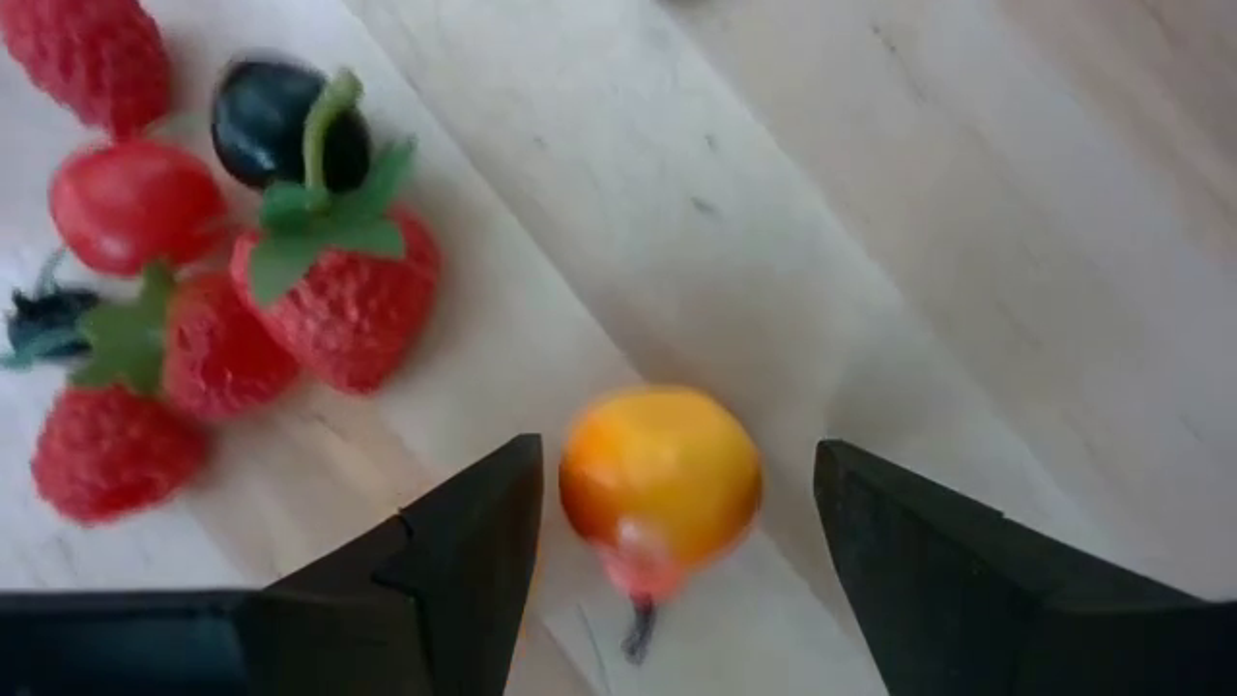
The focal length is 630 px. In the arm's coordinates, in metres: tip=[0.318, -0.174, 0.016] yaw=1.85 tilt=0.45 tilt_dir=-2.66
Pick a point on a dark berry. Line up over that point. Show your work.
Dark berry: at (277, 118)
Spot straight below the gripper: (681, 463)
Offset right in the image ≈ -0.066 m
Offset up in the image ≈ 0.057 m
Image right, in the arm's axes = (cos(yaw), sin(yaw)) = (cos(1.85), sin(1.85)) = (-0.276, 0.961)
Image up, in the arm's axes = (-sin(yaw), cos(yaw)) = (-0.961, -0.276)
Move = offset right * image right + offset up * image up = -0.066 * (-0.276, 0.961) + 0.057 * (-0.961, -0.276) = (-0.037, -0.079) m
New position = tip + move = (0.318, -0.174) + (-0.037, -0.079) = (0.281, -0.253) m
Length of the move = sqrt((-0.037)^2 + (-0.079)^2) = 0.087 m
Lined up already (within 0.02 m)? 0.087 >= 0.02, so no
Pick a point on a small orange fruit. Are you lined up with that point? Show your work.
Small orange fruit: at (660, 476)
Spot straight below the gripper: (681, 463)
Offset right in the image ≈ -0.003 m
Offset up in the image ≈ 0.000 m
Image right, in the arm's axes = (cos(yaw), sin(yaw)) = (cos(1.85), sin(1.85)) = (-0.276, 0.961)
Image up, in the arm's axes = (-sin(yaw), cos(yaw)) = (-0.961, -0.276)
Move = offset right * image right + offset up * image up = -0.003 * (-0.276, 0.961) + 0.000 * (-0.961, -0.276) = (0.001, -0.003) m
New position = tip + move = (0.318, -0.174) + (0.001, -0.003) = (0.319, -0.177) m
Length of the move = sqrt(0.001^2 + (-0.003)^2) = 0.003 m
Lined up (within 0.02 m)? 0.003 < 0.02, so yes
